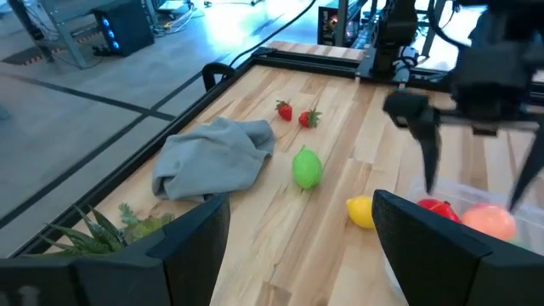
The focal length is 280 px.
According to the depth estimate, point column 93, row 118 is 2.29 metres from the camera.
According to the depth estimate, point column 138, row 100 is 2.45 metres from the camera.
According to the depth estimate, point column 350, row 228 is 0.40 metres from the camera.
